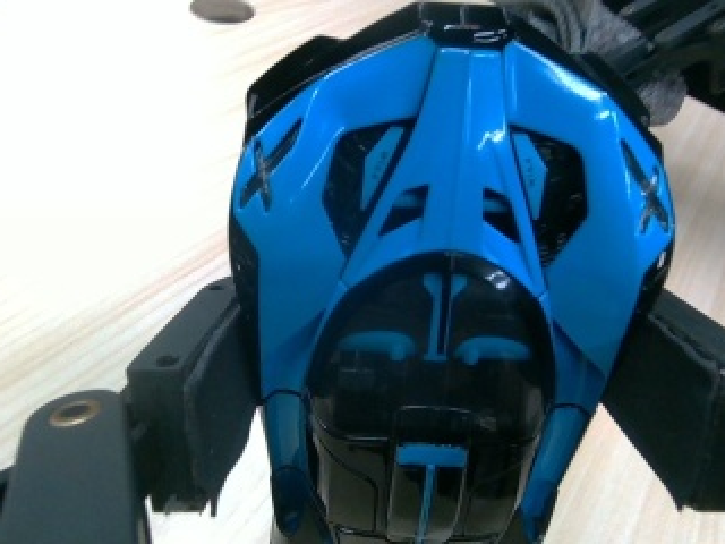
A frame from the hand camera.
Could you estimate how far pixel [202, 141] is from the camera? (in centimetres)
About 28.7 cm

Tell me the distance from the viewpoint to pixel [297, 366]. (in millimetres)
About 79 mm

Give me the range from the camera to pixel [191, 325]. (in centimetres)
About 7.6 cm

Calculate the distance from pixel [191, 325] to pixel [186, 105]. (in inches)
About 10.6 in

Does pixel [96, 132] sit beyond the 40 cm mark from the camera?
No

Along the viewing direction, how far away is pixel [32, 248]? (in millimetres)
About 222 mm

